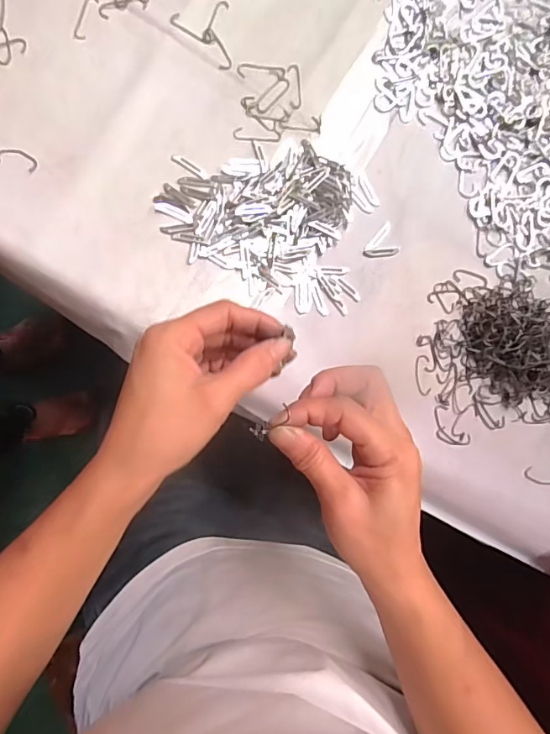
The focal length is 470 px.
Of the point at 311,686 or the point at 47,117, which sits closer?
the point at 311,686

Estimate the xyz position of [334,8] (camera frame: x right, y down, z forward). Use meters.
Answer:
(0.055, -0.339, 0.456)

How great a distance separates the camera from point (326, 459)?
0.845 feet

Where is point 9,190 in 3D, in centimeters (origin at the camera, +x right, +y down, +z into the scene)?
(-22.5, -14.9, 38.9)

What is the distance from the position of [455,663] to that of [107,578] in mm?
317

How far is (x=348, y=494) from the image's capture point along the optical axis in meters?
0.25

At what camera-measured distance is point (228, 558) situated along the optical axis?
411mm

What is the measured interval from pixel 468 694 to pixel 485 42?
1.812 ft

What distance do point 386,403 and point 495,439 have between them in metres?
0.24

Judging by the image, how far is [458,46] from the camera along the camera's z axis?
47.4 centimetres

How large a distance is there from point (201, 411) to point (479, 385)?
317 millimetres

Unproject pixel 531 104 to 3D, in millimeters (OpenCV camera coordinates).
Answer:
(247, -254, 477)

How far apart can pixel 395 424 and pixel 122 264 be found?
0.27m

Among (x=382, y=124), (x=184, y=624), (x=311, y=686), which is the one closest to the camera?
(x=311, y=686)

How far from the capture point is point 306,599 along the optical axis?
0.38m

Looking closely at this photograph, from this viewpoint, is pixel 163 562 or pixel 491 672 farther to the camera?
pixel 163 562

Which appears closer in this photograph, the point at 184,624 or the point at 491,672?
the point at 491,672

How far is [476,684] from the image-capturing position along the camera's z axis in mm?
268

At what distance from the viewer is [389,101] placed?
459 mm

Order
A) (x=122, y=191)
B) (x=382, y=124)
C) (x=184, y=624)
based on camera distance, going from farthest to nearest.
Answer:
(x=382, y=124) > (x=122, y=191) > (x=184, y=624)

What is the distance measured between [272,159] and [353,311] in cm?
15.6

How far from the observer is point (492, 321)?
44.0 centimetres

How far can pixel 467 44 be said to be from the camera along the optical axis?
18.72 inches
